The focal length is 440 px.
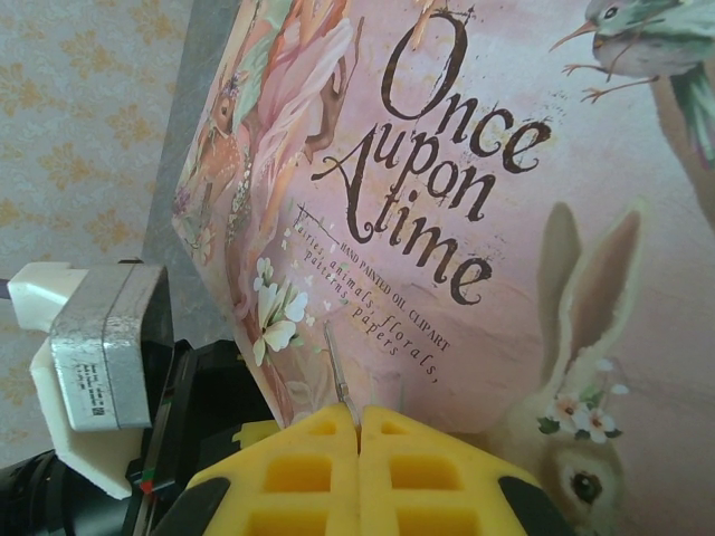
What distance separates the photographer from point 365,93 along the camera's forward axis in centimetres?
12.2

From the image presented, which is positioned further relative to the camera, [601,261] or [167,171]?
[167,171]

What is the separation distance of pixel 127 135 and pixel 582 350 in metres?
0.647

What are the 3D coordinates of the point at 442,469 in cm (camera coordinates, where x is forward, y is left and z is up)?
(7.2, -1.3, -3.4)

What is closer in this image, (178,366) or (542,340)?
(542,340)

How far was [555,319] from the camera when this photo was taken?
0.075 meters

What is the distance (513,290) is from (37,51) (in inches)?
25.31

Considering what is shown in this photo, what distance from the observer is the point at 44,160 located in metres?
0.530

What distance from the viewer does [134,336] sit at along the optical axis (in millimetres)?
126

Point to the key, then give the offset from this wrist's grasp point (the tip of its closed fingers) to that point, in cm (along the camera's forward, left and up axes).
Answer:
(333, 362), offset (2.4, 0.8, 0.9)

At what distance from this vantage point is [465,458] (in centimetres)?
7.0

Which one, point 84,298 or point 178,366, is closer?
point 84,298

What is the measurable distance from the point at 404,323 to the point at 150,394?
3.64 inches

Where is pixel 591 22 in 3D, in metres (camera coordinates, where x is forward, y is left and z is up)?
(0.077, -0.041, 0.043)

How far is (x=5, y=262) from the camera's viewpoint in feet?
1.719

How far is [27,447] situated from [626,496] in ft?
2.401

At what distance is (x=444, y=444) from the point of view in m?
0.073

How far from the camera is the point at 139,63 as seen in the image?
57.5 centimetres
